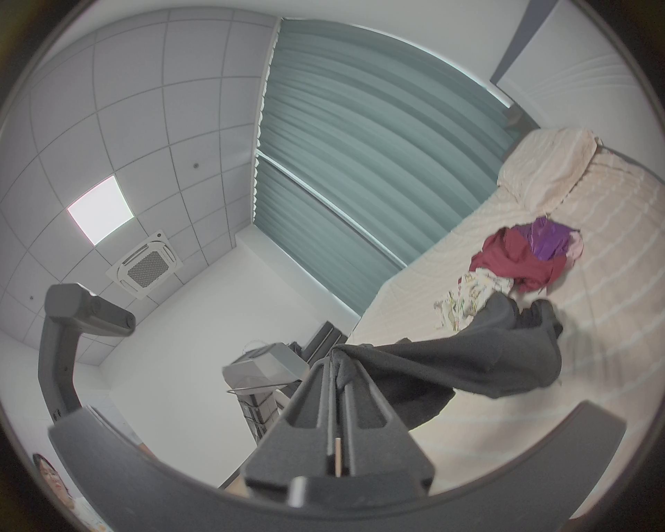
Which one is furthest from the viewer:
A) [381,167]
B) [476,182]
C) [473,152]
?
[381,167]

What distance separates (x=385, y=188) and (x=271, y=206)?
77.40 inches

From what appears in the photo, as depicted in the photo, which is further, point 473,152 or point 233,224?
point 233,224

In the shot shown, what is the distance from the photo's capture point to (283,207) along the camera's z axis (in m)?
2.687

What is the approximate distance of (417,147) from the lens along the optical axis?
1244 mm

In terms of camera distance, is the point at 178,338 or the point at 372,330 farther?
the point at 178,338

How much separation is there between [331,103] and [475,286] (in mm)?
1909

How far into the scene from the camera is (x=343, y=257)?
260.0 cm

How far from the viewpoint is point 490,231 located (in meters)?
0.693

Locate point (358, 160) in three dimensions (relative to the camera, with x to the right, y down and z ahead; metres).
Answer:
(0.270, -1.049, 1.612)

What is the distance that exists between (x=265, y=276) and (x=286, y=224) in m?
1.148

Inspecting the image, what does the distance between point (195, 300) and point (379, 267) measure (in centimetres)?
320.7

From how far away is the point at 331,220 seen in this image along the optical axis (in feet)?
7.540

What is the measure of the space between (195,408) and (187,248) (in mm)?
2599

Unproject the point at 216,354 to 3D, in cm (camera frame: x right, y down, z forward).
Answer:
(-190.8, 146.7, 248.4)

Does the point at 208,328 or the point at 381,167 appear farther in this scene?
the point at 208,328

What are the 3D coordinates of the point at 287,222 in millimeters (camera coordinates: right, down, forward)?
(-718, -714, 2855)

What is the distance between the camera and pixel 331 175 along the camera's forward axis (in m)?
1.893

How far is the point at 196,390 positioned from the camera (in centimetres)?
209.3

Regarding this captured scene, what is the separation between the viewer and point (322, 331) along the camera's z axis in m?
2.948

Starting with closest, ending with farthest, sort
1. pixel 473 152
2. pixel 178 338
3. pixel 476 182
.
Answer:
pixel 473 152 → pixel 476 182 → pixel 178 338

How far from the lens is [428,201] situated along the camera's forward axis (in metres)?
1.478

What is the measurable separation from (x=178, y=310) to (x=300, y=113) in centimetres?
358.3
